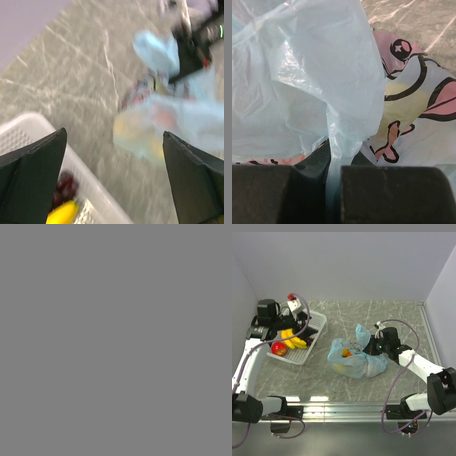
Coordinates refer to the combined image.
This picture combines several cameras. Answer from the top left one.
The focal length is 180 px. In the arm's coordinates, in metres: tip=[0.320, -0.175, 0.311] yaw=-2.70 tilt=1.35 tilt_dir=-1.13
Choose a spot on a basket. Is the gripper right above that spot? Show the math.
Basket: pixel (15, 140)
Going straight down, the gripper lands at: (117, 179)
Error right in the image ≈ -0.215 m
Error up in the image ≈ 0.064 m
Image right, in the arm's axes = (cos(yaw), sin(yaw)) = (cos(-2.70), sin(-2.70)) = (-0.904, -0.427)
Image up, in the arm's axes = (-sin(yaw), cos(yaw)) = (0.427, -0.904)
Move = error right × image right + error up × image up = -0.215 × (-0.904, -0.427) + 0.064 × (0.427, -0.904) = (0.222, 0.034) m
New position = tip + move = (0.320, -0.175) + (0.222, 0.034) = (0.542, -0.141) m
Length of the move = √(0.222² + 0.034²) = 0.225 m
Lined up (within 0.02 m)? 0.225 ≥ 0.02, so no
